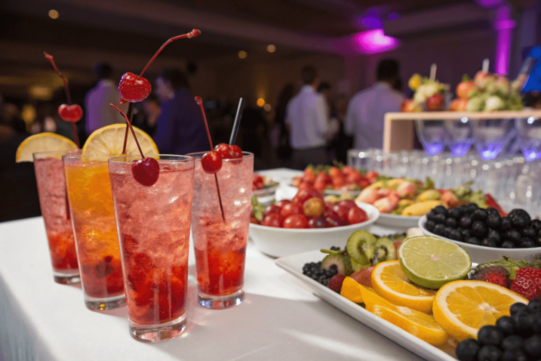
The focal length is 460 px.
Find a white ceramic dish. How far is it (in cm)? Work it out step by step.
Position in the image: (306, 235)
Opposite edges: (253, 243), (377, 219)
Size in the image = √((377 - 253)² + (243 - 219)²) = 126 px
Physical size ≈ 15.1 cm
Depth = focal length · physical size / size in the image = 460 · 15.1 / 126 = 55.1 cm
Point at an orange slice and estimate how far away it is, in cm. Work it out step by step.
Position in the image: (471, 306)
Opposite edges: (434, 315), (522, 296)
Size in the image = √((522 - 434)² + (315 - 296)²) = 90 px
Physical size ≈ 7.0 cm
Depth = focal length · physical size / size in the image = 460 · 7.0 / 90 = 35.8 cm
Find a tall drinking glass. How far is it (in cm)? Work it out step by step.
Position in the image: (154, 244)
Opposite edges: (152, 156), (157, 340)
Size in the image = √((157 - 152)² + (340 - 156)²) = 184 px
Physical size ≈ 15.4 cm
Depth = focal length · physical size / size in the image = 460 · 15.4 / 184 = 38.5 cm
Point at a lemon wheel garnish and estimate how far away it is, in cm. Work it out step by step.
Position in the image: (116, 141)
Opposite edges: (86, 141), (155, 143)
Size in the image = √((155 - 86)² + (143 - 141)²) = 69 px
Physical size ≈ 6.9 cm
Depth = focal length · physical size / size in the image = 460 · 6.9 / 69 = 46.0 cm
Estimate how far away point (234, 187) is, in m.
0.430
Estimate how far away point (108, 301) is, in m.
0.440
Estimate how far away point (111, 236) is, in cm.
43.1
